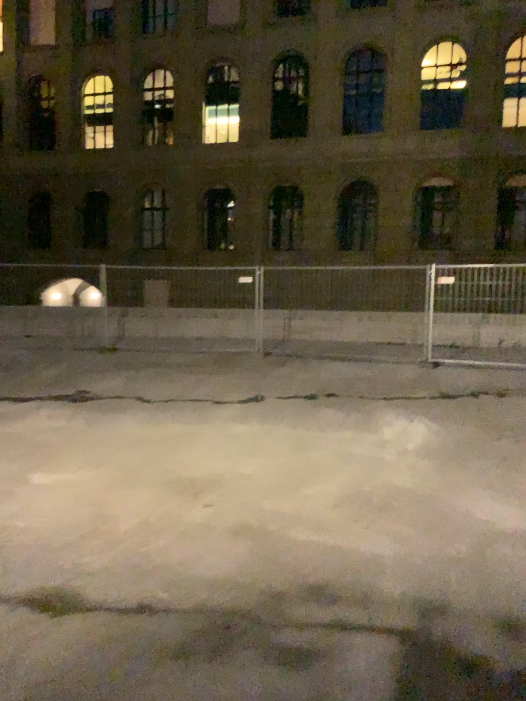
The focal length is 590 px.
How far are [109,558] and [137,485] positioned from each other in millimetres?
1221

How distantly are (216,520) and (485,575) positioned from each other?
1725 millimetres

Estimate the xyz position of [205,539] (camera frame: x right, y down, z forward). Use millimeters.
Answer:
(-356, 1239, 3699)

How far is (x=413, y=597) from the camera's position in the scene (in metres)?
2.97

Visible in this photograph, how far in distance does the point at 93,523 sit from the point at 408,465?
2574 millimetres

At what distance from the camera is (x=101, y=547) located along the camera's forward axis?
3.58 metres

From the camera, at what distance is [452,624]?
2.72 m

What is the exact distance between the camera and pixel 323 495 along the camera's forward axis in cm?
445

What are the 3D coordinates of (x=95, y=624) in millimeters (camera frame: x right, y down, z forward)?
(-784, 1330, 2773)

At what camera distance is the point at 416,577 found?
3180mm

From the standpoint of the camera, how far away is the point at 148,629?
107 inches

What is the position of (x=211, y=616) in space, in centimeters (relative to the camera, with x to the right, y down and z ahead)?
(-25, 132, 283)

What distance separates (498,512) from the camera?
158 inches

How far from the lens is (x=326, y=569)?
329cm

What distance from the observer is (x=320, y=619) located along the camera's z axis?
2.79m
